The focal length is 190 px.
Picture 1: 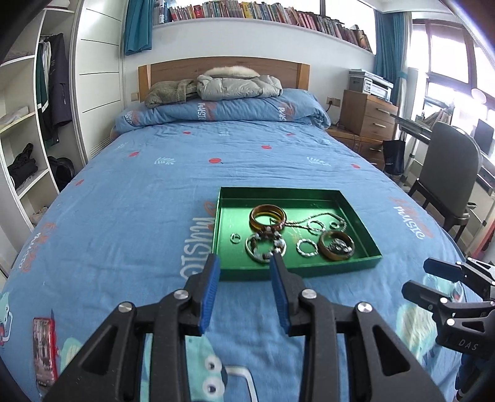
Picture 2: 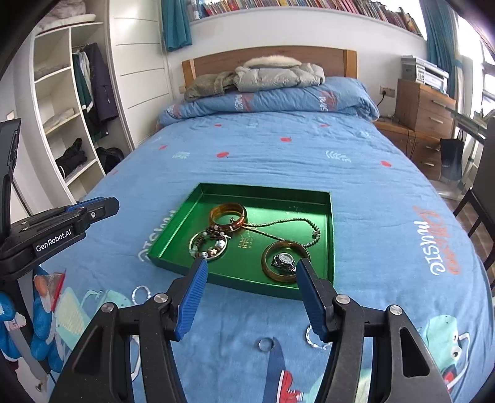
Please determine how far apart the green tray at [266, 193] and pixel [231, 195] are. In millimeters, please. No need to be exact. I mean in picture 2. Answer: 84 mm
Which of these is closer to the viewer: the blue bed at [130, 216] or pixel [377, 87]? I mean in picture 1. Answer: The blue bed at [130, 216]
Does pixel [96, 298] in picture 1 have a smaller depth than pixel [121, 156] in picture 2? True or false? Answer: True
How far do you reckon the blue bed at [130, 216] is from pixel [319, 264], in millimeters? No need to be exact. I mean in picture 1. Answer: 398 mm
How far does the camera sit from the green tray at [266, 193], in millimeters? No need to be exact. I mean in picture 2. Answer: 406 mm
